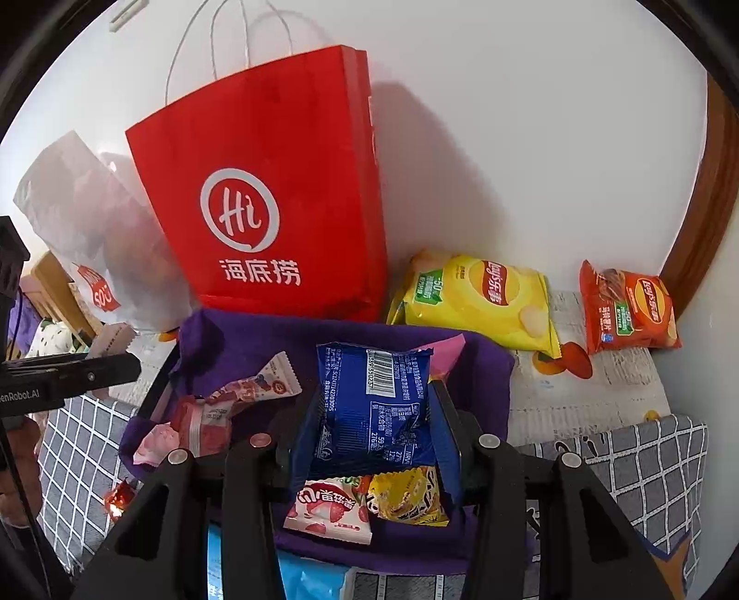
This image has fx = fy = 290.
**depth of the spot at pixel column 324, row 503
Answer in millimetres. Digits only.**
170

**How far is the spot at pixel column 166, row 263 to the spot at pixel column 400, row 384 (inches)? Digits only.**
13.3

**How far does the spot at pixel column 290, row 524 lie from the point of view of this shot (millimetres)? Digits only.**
165

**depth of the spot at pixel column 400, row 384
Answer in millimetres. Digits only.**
115

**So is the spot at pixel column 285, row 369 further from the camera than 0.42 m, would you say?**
No

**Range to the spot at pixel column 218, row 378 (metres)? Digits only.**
0.272

